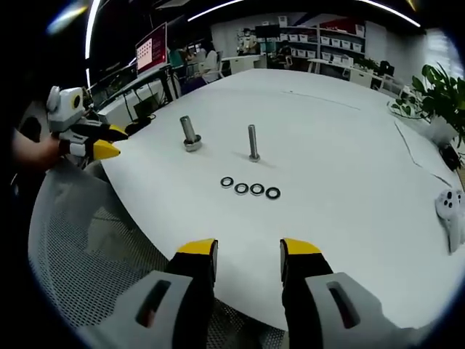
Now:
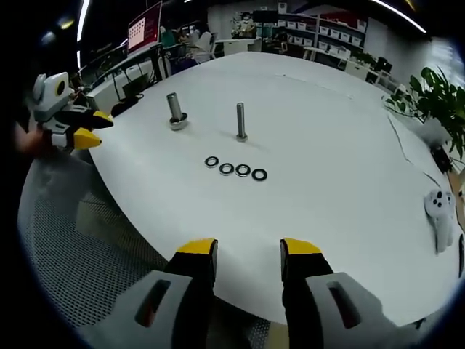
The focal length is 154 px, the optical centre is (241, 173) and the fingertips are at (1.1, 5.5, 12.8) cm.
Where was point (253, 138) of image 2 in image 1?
[265, 157]
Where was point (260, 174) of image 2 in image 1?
[273, 193]
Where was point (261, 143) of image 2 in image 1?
[273, 163]
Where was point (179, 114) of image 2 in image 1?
[193, 136]
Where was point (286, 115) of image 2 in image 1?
[296, 133]
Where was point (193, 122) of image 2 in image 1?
[207, 143]
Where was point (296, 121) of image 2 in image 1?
[306, 138]
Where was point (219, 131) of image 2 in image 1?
[232, 152]
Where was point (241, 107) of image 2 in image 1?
[252, 129]
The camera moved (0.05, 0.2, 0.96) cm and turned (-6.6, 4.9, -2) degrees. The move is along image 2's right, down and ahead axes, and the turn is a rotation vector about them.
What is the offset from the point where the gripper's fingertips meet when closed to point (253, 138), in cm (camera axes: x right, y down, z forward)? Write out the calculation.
Match in image 1: (265, 157)
Lens distortion: small
With the camera's turn undone = (265, 157) rotated by (6.6, -4.9, 2) degrees = (253, 140)
Disparity in y = 140 - 138 = 2 px, too small to triangulate
Estimated depth ≈ 23.4 cm
Right of the camera = (x - centre x) * depth / focal length = (253 - 241) * 23.4 / 154 = 1.8 cm
Down from the camera = (y - centre y) * depth / focal length = (138 - 173) * 23.4 / 154 = -5.3 cm
Offset = (right, down, depth) - fingertips = (1.8, -5.3, 23.4) - (1.1, 5.5, 12.8) = (0.7, -10.8, 10.6) cm
Between the fingers? no
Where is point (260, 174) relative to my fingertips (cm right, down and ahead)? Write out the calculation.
Match in image 1: (273, 193)
Lens distortion: small
With the camera's turn undone = (273, 193) rotated by (6.6, -4.9, 2) degrees = (259, 176)
Disparity in y = 176 - 174 = 2 px, too small to triangulate
Estimated depth ≈ 19.1 cm
Right of the camera = (x - centre x) * depth / focal length = (260 - 241) * 19.1 / 154 = 2.4 cm
Down from the camera = (y - centre y) * depth / focal length = (174 - 173) * 19.1 / 154 = 0.1 cm
Offset = (right, down, depth) - fingertips = (2.4, 0.1, 19.1) - (1.1, 5.5, 12.8) = (1.3, -5.4, 6.3) cm
Between the fingers? no
